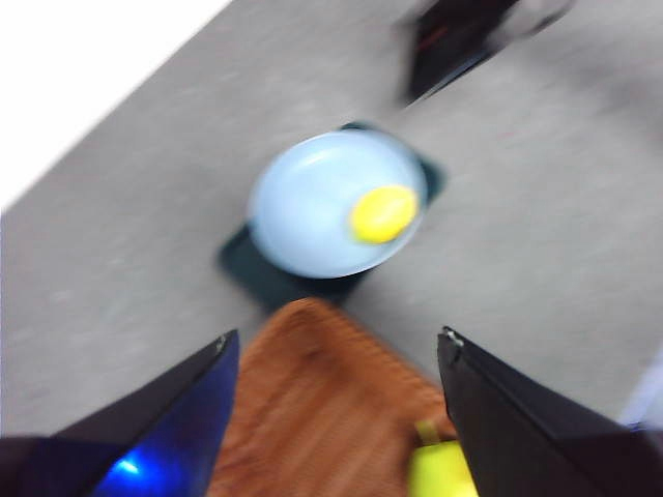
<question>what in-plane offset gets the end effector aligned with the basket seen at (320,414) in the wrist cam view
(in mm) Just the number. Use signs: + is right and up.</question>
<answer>(-19, -250)</answer>
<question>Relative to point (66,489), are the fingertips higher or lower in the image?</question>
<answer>higher</answer>
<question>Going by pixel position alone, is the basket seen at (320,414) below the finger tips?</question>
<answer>yes</answer>
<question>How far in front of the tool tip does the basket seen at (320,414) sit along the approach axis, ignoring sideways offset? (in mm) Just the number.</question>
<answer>270</answer>
